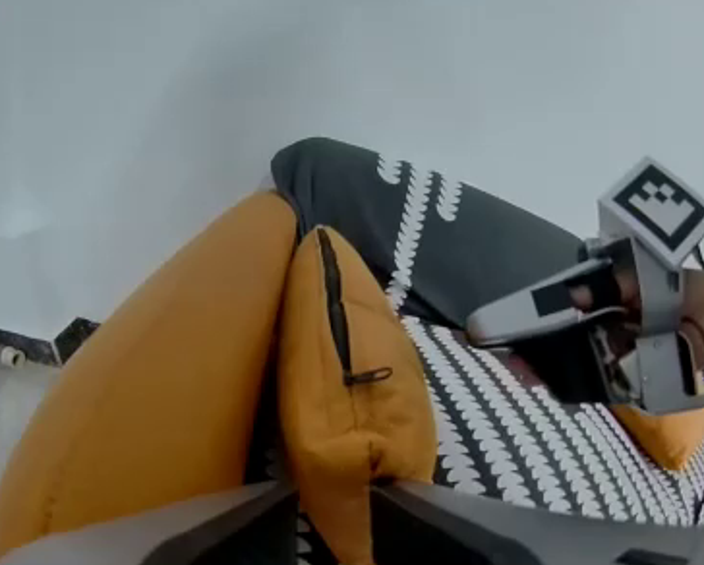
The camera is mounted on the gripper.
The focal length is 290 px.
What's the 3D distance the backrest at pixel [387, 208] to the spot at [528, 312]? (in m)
0.398 metres

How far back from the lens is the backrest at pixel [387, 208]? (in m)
0.545 metres

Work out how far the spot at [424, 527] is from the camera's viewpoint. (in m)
0.064 metres

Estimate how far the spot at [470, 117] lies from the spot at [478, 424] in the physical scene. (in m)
0.570 metres

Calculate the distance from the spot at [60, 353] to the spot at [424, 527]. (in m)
0.932 metres

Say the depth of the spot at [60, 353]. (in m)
0.540 metres

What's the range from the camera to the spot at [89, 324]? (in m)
0.564 metres

